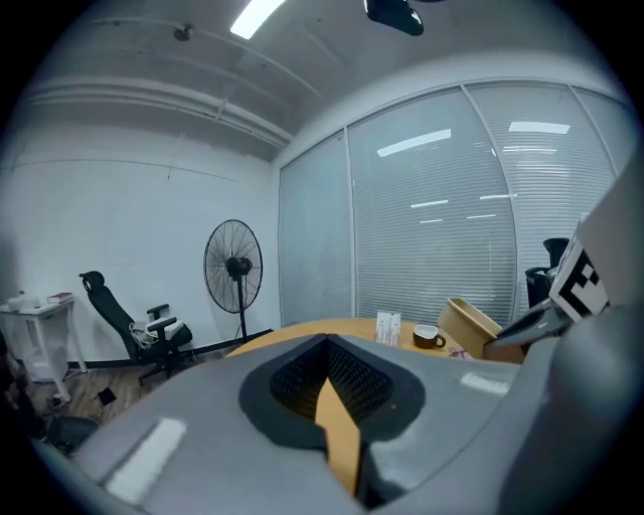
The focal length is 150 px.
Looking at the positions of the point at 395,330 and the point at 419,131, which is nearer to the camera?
the point at 395,330

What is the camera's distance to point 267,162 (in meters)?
1.869

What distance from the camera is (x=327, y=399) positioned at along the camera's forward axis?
0.287 metres

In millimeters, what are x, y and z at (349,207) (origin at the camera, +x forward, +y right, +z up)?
(1152, 198, 406)

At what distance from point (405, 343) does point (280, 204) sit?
6.008 feet

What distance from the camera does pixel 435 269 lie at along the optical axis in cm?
78.6

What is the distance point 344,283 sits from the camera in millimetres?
1208

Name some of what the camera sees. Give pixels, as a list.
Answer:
- container (475, 327)

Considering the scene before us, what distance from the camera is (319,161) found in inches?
53.19

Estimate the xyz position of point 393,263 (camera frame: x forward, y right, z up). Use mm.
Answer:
(955, 460, -27)

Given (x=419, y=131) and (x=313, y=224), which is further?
(x=313, y=224)

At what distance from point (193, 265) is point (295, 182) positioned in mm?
1406

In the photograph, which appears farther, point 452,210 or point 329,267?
point 329,267

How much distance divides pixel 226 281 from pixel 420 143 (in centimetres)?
176.9

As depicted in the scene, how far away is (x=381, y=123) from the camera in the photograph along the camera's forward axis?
3.025 ft

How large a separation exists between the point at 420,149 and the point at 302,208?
1.153 meters

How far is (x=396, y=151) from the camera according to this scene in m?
0.883

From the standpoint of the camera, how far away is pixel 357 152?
108.1 cm
